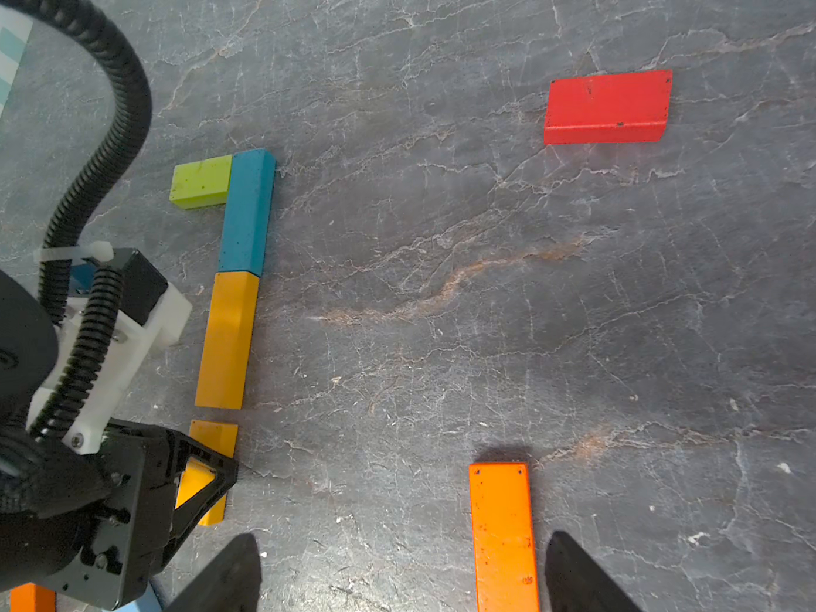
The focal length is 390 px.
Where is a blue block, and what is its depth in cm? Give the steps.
Pixel: (247, 210)
Endpoints: (240, 270), (255, 149)
Apparent span = sqrt((255 - 240)^2 + (270 - 149)^2) = 122 px
Real span: about 8.8 cm
Distance from the camera = focal length * real span / apparent span = 390 * 8.8 / 122 = 28.1 cm
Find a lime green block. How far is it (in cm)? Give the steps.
Pixel: (202, 180)
Endpoints: (199, 161), (205, 207)
Apparent span = sqrt((205 - 199)^2 + (207 - 161)^2) = 46 px
Real span: about 3.5 cm
Distance from the camera = focal length * real span / apparent span = 390 * 3.5 / 46 = 29.7 cm
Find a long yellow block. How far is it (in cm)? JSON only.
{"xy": [227, 337], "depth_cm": 27.6}
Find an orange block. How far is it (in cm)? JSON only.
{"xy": [504, 566], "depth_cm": 19.2}
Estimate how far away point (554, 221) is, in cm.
22.7
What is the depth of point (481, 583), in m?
0.194
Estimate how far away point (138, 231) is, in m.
0.349
